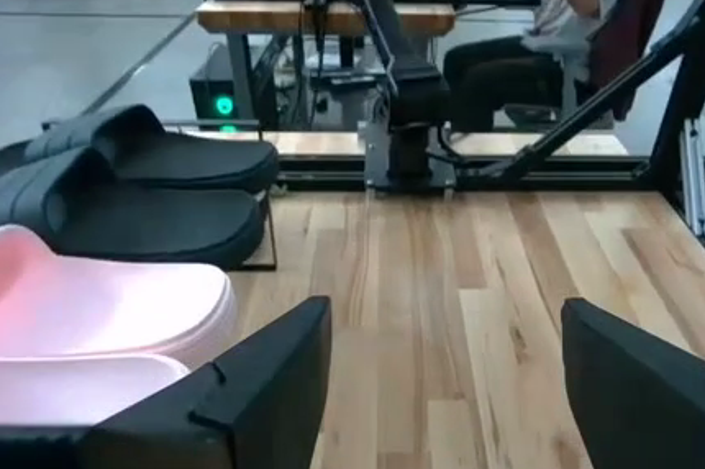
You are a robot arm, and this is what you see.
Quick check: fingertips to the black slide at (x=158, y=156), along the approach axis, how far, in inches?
Looks like 13.8 inches.

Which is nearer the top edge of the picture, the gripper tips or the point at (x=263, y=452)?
The gripper tips are closer to the top edge than the point at (x=263, y=452).

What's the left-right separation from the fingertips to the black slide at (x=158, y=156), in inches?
8.8 inches left.

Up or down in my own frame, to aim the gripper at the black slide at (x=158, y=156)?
Move down.

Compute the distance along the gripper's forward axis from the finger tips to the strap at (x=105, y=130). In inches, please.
13.2 inches in the pointing direction.

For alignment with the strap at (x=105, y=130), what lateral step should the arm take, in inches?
Roughly 10.1 inches left for the strap at (x=105, y=130).

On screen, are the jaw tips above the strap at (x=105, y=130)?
No.

